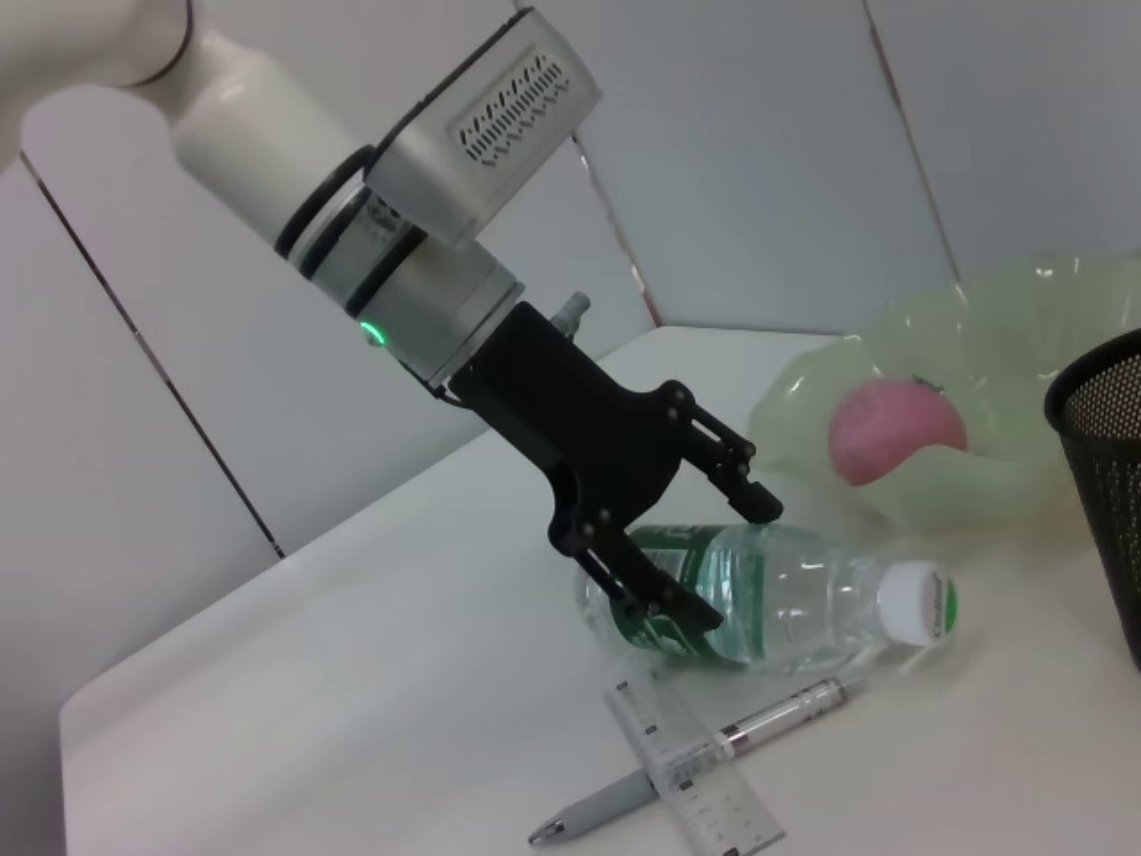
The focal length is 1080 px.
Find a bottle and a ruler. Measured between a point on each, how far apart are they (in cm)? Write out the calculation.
Bottle: pixel (803, 601), depth ≈ 43.7 cm
Ruler: pixel (706, 794), depth ≈ 42.0 cm
Difference across the image ≈ 8.3 cm
Depth difference = 43.7 - 42.0 = 1.7 cm
Straight-line distance = √(difference across the image² + depth difference²) = √(8.3² + 1.7²) = 8.5 cm
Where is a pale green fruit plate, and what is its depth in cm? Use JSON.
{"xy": [992, 337], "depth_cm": 60.9}
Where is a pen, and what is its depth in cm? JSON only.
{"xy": [632, 792], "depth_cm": 43.3}
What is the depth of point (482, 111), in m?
0.346
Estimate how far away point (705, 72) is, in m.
0.763
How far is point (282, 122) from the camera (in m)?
0.395
